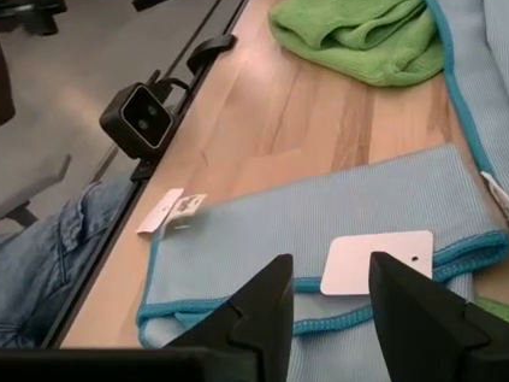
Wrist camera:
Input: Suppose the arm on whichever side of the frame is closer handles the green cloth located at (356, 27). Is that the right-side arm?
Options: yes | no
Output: yes
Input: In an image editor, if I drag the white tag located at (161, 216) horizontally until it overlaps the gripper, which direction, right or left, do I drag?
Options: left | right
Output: right
